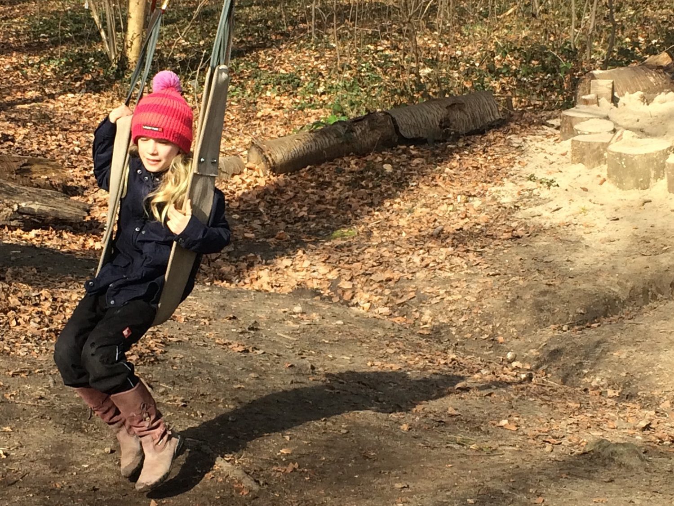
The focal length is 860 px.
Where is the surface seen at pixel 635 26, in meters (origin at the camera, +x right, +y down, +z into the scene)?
(6.62, -5.02, 19.09)

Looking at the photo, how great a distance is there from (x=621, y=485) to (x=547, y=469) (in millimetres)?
399

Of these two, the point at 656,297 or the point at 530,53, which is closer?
the point at 656,297

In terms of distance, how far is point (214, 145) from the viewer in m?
3.76

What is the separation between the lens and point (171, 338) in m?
6.43

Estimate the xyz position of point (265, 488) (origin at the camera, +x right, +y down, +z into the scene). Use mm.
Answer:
(-346, 1137, 4156)

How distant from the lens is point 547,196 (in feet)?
34.7

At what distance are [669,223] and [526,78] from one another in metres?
7.30

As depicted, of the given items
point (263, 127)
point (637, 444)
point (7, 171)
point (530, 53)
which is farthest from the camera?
point (530, 53)

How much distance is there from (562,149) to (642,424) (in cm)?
667

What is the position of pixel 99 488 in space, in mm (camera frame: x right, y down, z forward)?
(-1107, 1096, 4004)

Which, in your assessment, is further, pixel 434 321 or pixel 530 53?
pixel 530 53

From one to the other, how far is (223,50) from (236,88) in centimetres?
1315

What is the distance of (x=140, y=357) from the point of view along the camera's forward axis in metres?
5.78

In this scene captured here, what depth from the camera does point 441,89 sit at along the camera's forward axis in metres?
14.9

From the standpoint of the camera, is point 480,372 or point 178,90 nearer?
point 178,90

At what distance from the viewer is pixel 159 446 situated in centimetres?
398

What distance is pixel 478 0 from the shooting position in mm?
20812

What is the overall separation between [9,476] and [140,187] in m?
1.49

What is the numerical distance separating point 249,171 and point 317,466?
26.2 ft

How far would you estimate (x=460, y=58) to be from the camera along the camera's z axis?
17.2m

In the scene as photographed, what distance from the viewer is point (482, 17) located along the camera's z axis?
800 inches

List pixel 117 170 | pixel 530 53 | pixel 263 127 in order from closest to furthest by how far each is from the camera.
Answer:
pixel 117 170 → pixel 263 127 → pixel 530 53
